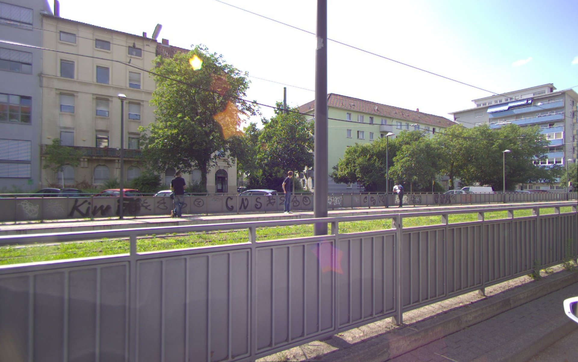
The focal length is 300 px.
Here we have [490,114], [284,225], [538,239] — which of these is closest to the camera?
[538,239]

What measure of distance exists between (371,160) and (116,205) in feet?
104

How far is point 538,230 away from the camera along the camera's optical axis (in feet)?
13.7

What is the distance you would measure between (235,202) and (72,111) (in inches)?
1096

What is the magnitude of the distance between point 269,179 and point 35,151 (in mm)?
23600

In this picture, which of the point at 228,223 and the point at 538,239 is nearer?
the point at 538,239

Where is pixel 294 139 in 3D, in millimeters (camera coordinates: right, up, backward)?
(312, 3529, -25003)

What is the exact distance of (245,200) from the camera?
14201 millimetres

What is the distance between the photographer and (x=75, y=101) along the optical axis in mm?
31191

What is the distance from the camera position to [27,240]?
818cm

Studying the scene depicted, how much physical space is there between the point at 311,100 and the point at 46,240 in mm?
9345

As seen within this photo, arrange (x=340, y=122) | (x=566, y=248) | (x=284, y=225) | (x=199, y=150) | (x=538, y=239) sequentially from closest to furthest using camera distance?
(x=538, y=239), (x=566, y=248), (x=284, y=225), (x=199, y=150), (x=340, y=122)

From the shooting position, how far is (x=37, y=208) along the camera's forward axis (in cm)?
1022

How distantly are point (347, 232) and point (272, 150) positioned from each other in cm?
1670

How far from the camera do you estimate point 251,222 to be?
1165 cm

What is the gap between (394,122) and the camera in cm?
5799

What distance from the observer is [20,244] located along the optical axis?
7.84 meters

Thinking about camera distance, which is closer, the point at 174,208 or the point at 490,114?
the point at 174,208

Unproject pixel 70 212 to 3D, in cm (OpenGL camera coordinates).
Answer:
(-795, -101, -1069)

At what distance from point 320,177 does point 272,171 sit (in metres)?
27.2

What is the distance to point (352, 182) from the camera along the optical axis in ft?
169

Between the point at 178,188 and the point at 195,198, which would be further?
the point at 195,198

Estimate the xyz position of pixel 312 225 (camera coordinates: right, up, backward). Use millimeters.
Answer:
(759, -1500, -10863)
